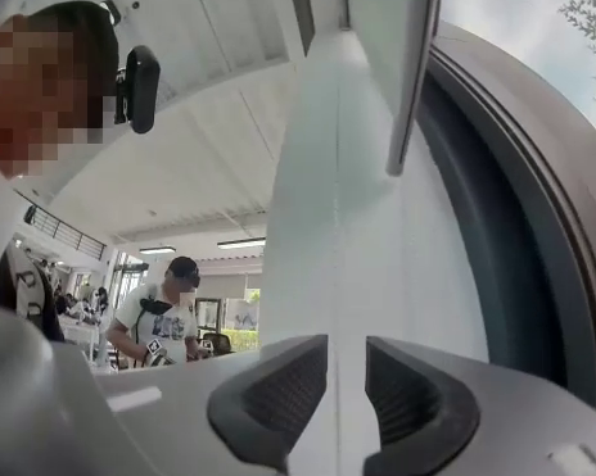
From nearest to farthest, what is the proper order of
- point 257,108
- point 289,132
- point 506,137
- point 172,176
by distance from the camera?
1. point 506,137
2. point 289,132
3. point 257,108
4. point 172,176

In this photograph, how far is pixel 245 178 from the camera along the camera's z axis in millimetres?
2393

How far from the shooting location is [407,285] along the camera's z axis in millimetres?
168

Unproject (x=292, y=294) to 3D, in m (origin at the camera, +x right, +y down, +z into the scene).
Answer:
(-0.007, 0.058, 0.198)

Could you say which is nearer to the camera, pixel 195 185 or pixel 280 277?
pixel 280 277

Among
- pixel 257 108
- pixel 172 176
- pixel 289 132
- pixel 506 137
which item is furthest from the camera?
pixel 172 176

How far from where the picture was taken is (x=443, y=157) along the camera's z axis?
0.20 meters

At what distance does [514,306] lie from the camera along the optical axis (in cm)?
9.5

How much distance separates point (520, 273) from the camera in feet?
0.33

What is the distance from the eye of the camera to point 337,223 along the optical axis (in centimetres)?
21.8

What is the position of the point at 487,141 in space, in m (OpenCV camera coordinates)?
(0.205, -0.115, 0.140)

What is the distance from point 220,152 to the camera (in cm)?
204.0

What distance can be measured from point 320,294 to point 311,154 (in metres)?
0.20

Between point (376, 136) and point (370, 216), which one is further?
point (376, 136)

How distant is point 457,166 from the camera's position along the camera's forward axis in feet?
0.56

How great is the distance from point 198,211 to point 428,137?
3.41 metres

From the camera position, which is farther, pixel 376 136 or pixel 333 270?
pixel 376 136

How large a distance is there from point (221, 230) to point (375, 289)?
3346mm

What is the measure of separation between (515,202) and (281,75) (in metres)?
1.67

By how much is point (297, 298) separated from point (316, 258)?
4.7 cm

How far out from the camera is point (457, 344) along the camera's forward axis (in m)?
0.13

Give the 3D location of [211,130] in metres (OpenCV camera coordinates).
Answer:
(-0.890, -1.049, 1.789)
